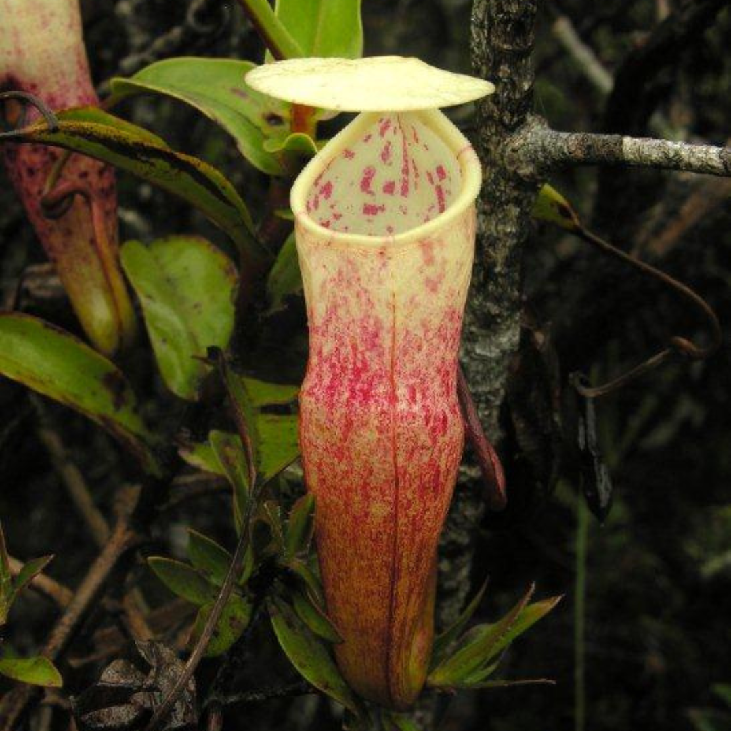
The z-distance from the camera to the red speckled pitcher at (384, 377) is 34 cm.
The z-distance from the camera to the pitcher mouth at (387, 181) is 38 cm.
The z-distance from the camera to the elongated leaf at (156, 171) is 38 cm.
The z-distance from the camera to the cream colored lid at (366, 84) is 33 cm.
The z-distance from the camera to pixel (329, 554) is 37 cm.
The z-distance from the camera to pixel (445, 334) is 35 cm.
